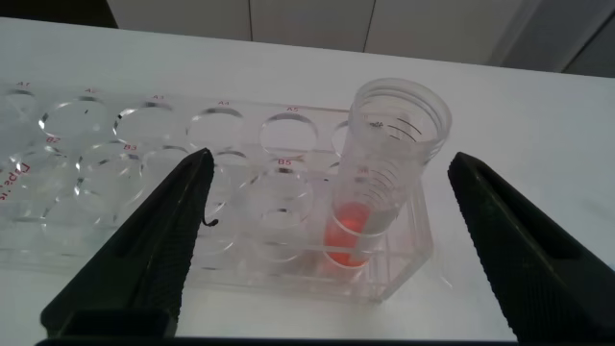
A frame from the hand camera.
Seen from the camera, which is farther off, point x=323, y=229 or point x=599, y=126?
Given point x=323, y=229 and point x=599, y=126, the farther one from the lens is point x=599, y=126.

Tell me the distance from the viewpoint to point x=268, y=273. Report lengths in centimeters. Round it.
Point x=268, y=273 sits 18 cm from the camera.

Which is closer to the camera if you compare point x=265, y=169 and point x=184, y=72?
Of point x=265, y=169 and point x=184, y=72, nearest the camera position is point x=265, y=169.

